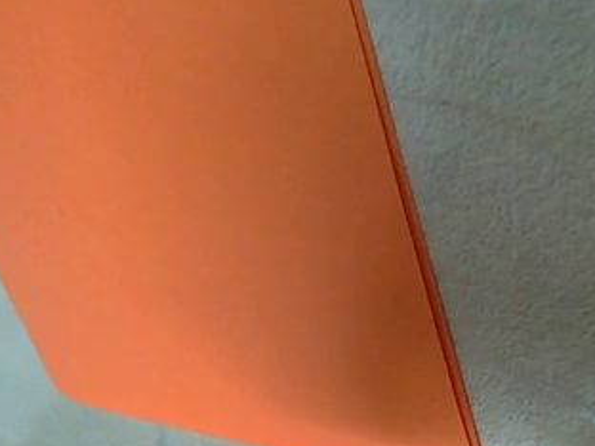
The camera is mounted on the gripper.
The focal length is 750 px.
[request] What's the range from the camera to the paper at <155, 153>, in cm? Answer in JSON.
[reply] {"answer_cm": 10.0}
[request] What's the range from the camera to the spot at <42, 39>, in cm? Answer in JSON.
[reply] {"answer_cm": 10.4}
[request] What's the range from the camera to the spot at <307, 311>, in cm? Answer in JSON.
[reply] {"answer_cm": 9.6}
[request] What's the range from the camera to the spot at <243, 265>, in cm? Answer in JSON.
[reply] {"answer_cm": 10.0}
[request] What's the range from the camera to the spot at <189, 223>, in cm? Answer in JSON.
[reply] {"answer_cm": 10.3}
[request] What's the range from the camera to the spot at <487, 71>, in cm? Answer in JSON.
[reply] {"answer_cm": 6.2}
